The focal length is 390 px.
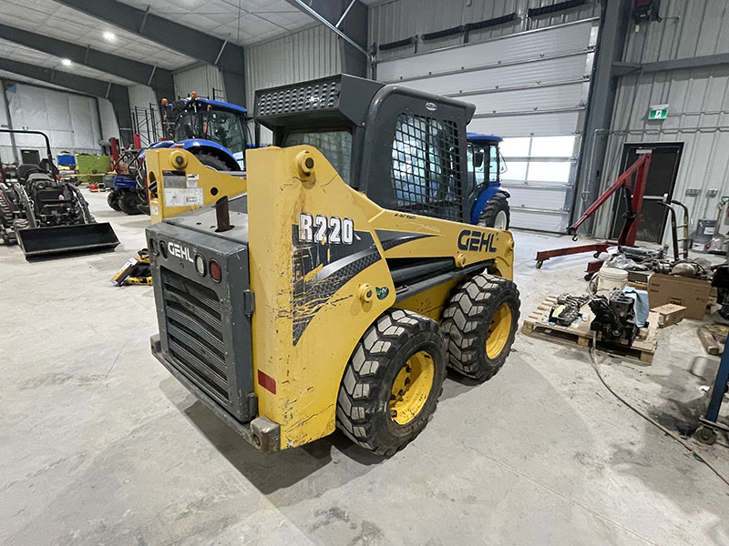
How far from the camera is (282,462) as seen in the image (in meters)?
2.21

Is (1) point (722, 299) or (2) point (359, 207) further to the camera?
(1) point (722, 299)

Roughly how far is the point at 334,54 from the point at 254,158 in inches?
504

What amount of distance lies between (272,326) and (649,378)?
325 centimetres

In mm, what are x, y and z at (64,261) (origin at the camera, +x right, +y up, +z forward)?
(-4974, 189, 6438)

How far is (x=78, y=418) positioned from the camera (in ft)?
8.47

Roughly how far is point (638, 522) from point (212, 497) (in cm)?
209

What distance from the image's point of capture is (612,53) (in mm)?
8500

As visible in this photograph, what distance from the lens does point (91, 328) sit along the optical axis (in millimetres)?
3938

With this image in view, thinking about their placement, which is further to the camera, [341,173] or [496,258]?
[496,258]

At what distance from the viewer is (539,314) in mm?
4227

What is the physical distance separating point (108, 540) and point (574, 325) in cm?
394

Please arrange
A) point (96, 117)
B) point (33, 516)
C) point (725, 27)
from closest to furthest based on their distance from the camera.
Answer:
point (33, 516) < point (725, 27) < point (96, 117)

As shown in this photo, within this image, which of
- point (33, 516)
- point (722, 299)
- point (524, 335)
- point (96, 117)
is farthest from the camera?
point (96, 117)

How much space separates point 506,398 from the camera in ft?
9.52

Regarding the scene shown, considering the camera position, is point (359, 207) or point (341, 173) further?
point (341, 173)

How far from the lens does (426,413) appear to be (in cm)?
239

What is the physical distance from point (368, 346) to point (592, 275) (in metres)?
5.33

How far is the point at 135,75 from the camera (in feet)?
57.9

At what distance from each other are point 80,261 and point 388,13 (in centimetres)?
1083

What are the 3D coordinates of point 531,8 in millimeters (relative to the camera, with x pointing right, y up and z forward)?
(4054, 6418, 9422)

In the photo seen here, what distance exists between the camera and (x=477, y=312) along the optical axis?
9.25ft

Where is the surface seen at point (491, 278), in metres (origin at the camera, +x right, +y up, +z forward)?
(1.00, -0.05, 3.05)
